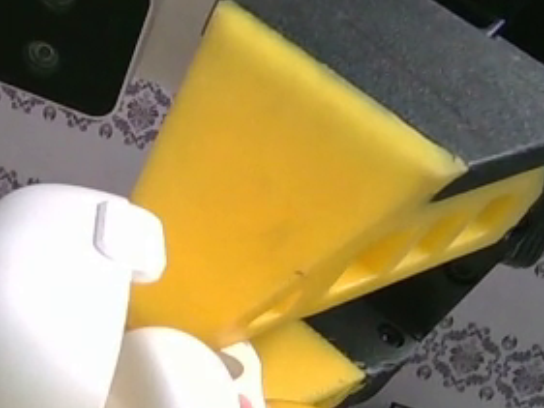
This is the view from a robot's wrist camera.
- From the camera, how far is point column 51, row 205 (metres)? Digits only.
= 0.072
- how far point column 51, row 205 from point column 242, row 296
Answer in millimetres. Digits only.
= 26
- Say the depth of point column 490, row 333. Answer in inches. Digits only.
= 29.1
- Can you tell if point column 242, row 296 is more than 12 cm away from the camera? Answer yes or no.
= no
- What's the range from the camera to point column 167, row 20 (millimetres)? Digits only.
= 175
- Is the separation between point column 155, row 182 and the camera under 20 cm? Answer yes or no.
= yes
